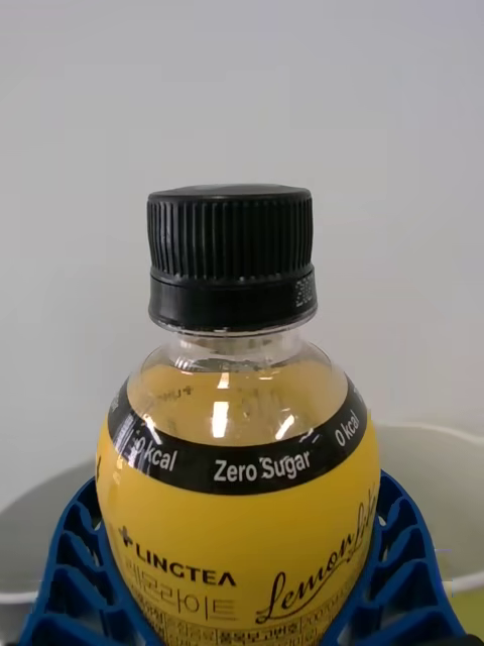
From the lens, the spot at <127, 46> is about 338 mm away.
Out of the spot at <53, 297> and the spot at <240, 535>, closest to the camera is the spot at <240, 535>.
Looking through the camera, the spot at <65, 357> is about 406 mm away.
